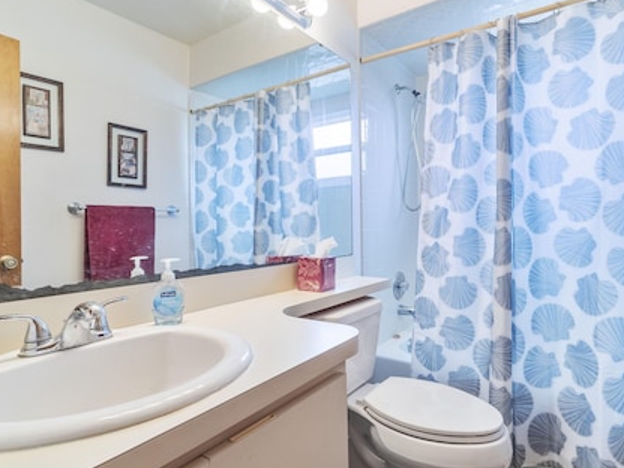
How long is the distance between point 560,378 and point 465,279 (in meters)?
0.49

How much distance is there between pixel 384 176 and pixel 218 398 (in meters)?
1.71

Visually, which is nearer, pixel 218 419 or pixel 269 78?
pixel 218 419

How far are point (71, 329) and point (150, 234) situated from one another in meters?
0.32

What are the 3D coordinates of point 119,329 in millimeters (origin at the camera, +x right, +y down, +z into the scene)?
(-454, 227, 911)

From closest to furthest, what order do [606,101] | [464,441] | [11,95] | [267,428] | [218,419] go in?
[218,419] < [267,428] < [11,95] < [464,441] < [606,101]

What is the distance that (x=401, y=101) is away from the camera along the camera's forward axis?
7.13 ft

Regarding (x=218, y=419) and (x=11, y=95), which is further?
(x=11, y=95)

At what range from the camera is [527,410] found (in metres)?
1.35

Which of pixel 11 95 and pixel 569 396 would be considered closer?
pixel 11 95

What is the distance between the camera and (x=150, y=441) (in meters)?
0.46

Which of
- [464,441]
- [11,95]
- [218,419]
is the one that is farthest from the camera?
[464,441]

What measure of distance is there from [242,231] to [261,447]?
77 cm

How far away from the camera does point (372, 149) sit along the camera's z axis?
1.93 meters

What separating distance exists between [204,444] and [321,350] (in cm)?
27

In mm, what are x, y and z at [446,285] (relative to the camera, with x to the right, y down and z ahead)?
(600, 227, 1533)

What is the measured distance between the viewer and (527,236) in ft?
4.42

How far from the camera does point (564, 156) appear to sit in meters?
1.27

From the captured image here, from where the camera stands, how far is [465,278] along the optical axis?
1.49 m

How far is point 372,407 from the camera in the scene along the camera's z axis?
1153 mm

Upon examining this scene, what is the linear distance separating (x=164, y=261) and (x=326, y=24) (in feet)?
4.22

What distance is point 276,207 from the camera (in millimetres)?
1463

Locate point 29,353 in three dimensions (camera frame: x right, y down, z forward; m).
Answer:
(-0.51, 0.22, 0.72)
